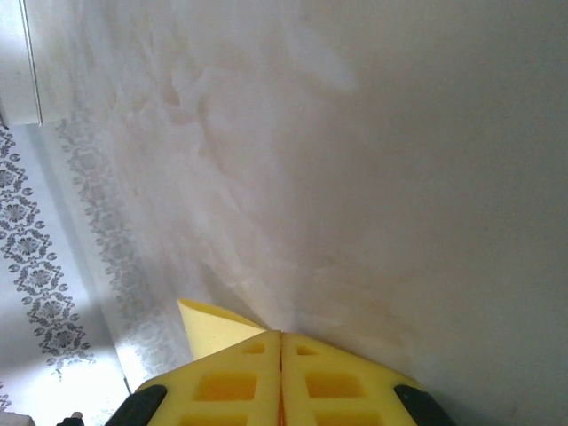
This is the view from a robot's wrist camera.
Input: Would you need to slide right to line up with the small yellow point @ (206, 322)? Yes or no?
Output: no
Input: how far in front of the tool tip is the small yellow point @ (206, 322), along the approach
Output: around 0.036m
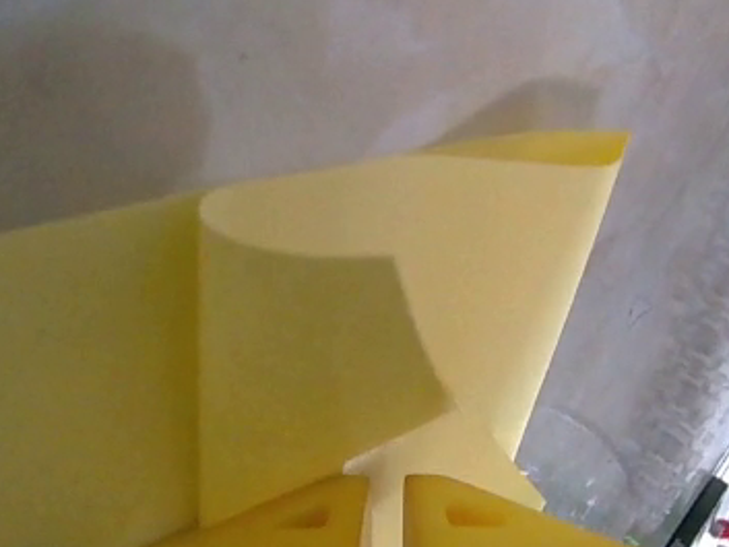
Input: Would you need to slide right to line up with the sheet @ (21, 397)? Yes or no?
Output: no
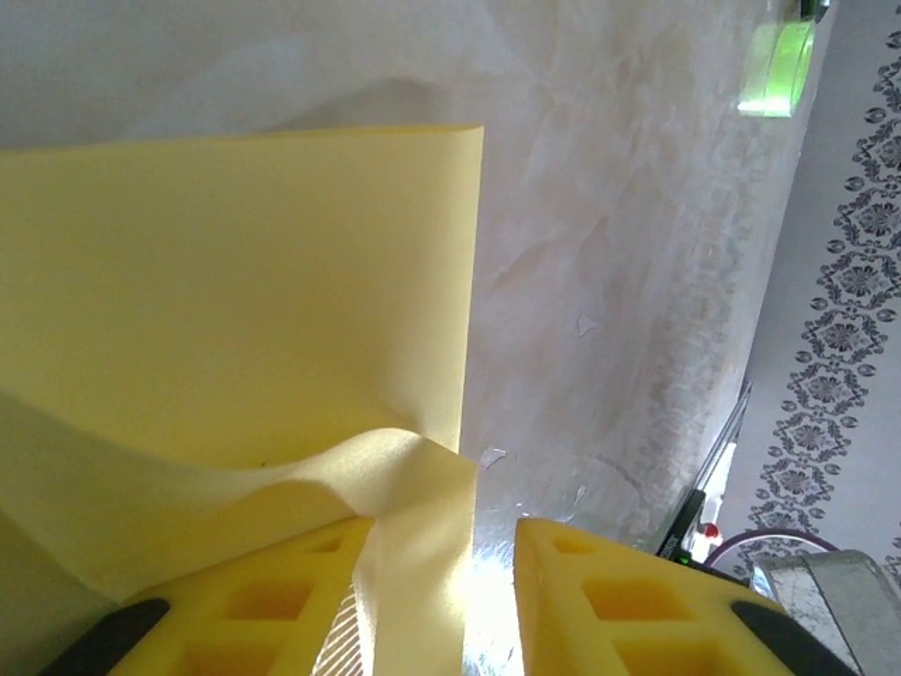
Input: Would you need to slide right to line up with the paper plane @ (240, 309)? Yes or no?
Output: no
